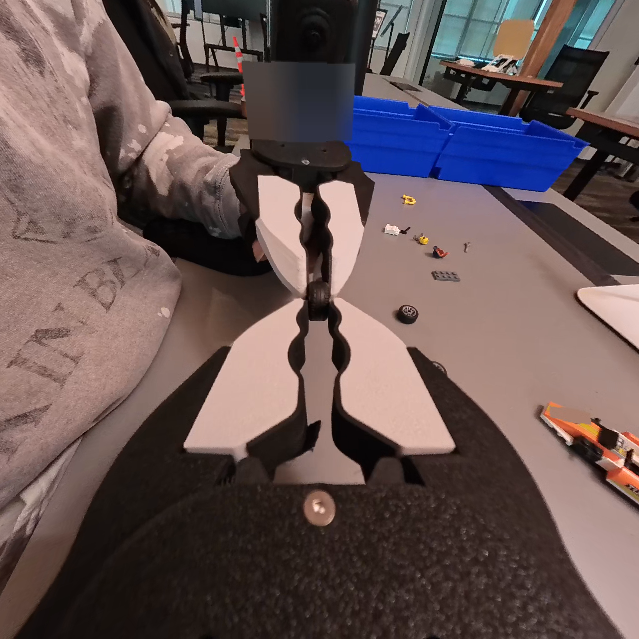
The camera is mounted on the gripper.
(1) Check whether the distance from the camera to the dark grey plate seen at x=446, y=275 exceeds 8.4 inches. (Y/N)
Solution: Y.
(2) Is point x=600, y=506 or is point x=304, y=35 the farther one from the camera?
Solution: point x=600, y=506
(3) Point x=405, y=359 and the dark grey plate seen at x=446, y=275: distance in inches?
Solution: 11.7
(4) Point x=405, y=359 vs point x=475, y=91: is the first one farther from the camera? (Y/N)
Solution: N.
